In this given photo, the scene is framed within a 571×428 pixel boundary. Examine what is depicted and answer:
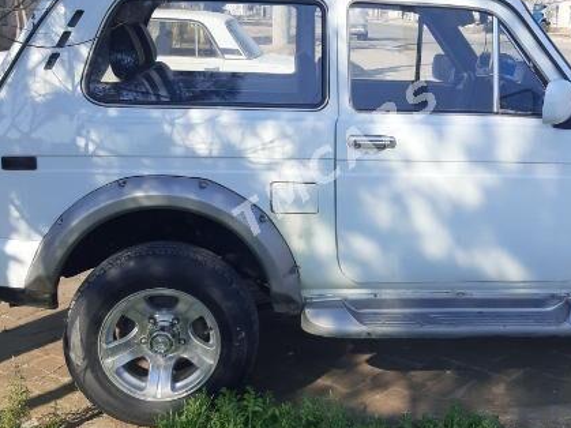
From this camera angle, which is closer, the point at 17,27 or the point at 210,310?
the point at 210,310

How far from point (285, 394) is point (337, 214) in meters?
0.99

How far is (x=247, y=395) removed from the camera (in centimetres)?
391

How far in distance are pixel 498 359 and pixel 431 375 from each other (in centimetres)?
44

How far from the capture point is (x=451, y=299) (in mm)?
4143

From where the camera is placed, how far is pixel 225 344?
396 centimetres

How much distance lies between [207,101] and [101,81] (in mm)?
472

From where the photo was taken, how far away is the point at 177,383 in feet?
13.4

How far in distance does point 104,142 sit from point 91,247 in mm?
619

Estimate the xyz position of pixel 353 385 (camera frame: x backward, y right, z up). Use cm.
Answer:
(-446, 34, -86)

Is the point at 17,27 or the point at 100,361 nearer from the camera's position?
the point at 100,361

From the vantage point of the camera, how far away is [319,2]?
13.1ft

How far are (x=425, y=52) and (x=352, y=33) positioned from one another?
50 cm

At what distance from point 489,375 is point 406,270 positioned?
0.88 m

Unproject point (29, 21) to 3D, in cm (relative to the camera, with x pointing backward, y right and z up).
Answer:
(-407, -114, 86)

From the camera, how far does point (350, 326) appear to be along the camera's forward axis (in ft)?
13.0

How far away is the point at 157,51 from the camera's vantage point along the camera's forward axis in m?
4.43

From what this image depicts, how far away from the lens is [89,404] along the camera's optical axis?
169 inches

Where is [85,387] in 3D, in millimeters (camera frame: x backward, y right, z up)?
(-4003, -871, -759)

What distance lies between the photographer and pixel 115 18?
13.3 feet
